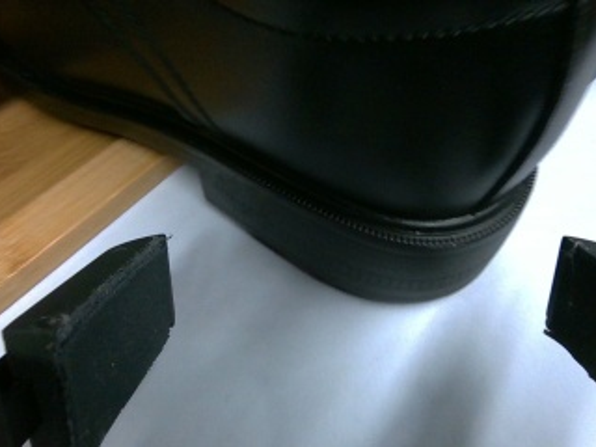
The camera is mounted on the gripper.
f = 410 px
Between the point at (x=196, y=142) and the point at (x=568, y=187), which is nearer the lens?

point at (x=196, y=142)

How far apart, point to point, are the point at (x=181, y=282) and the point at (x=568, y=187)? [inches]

5.9

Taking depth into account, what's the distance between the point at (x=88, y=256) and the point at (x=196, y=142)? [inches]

2.2

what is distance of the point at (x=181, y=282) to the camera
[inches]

5.4

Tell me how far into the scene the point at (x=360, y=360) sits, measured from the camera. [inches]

4.8

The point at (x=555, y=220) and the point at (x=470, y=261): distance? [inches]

2.1

